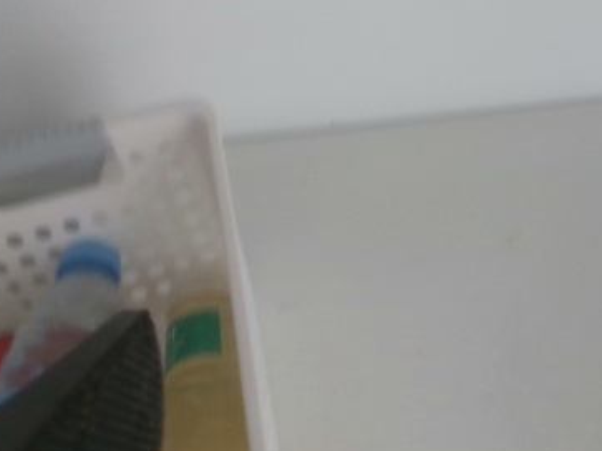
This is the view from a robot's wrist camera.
Operator: Say the move that gets the fingers lined up with the yellow-liquid bottle at (204, 433).
Robot: 8.5 centimeters left; 18.2 centimeters down.
Operator: I need the approach-axis distance from the fingertips to the yellow-liquid bottle at (204, 433).
Robot: 18.6 centimeters.
